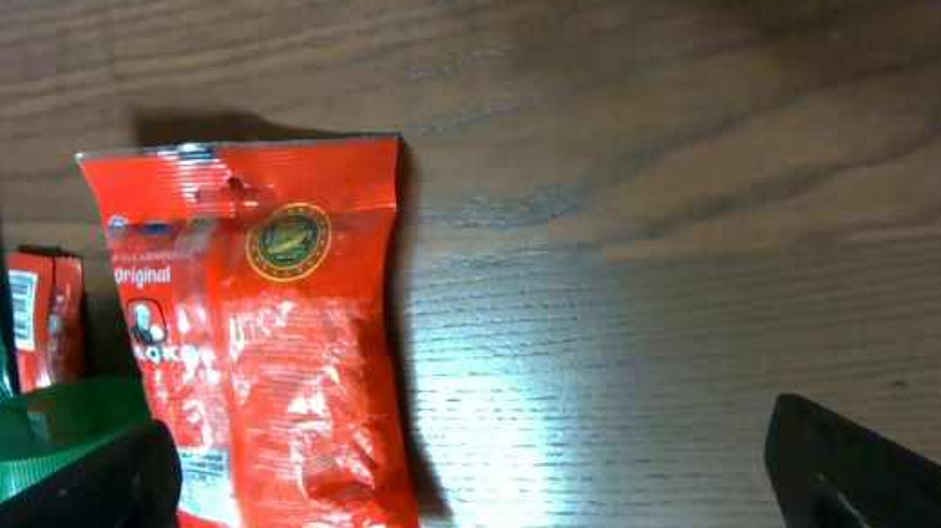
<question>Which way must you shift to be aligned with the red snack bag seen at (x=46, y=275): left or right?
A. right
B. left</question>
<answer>B</answer>
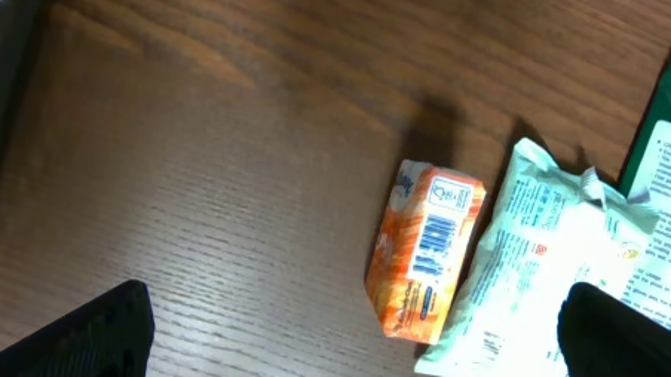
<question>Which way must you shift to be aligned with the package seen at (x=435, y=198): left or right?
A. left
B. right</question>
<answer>B</answer>
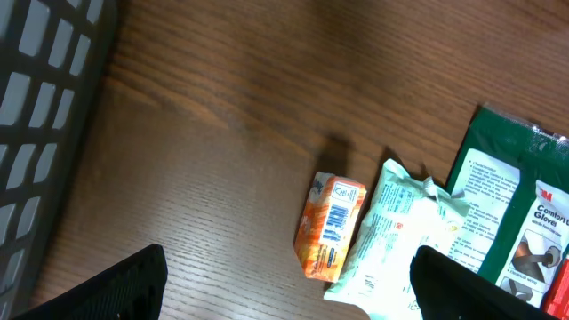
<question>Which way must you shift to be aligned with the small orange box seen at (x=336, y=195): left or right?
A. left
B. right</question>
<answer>B</answer>
